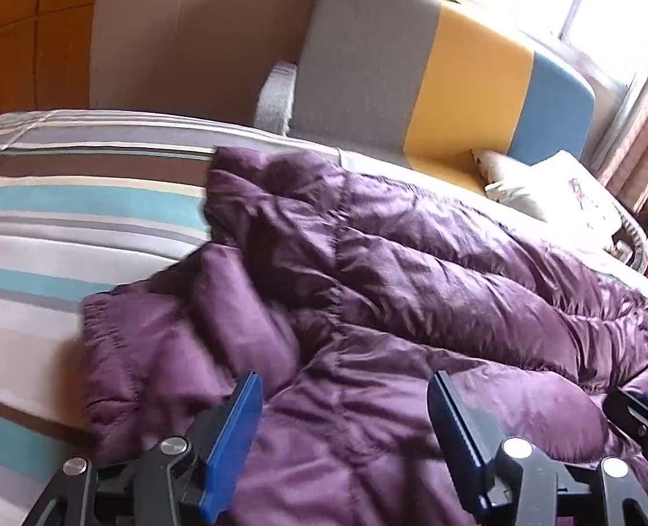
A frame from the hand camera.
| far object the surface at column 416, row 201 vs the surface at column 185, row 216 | The surface at column 185, row 216 |
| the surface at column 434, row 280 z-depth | 7.0in |
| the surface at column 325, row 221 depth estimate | 7.6in |
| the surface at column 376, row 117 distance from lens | 39.4in |
